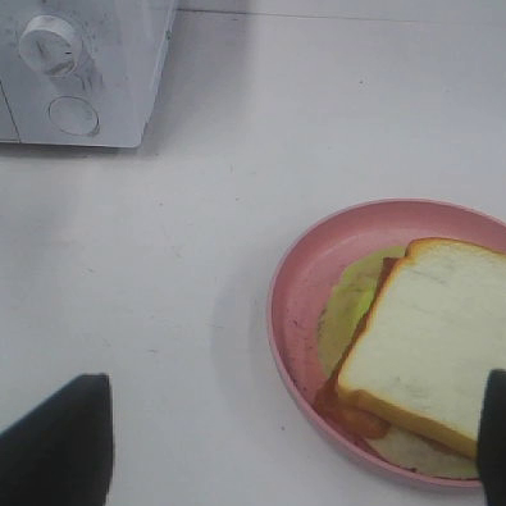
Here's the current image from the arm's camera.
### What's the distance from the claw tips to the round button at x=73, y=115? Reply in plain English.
Distance from the claw tips to the round button at x=73, y=115 is estimated at 42.4 cm.

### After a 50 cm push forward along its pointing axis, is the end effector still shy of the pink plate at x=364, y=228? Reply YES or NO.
NO

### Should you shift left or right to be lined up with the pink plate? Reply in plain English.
In the photo, the pink plate is found to the right of the gripper.

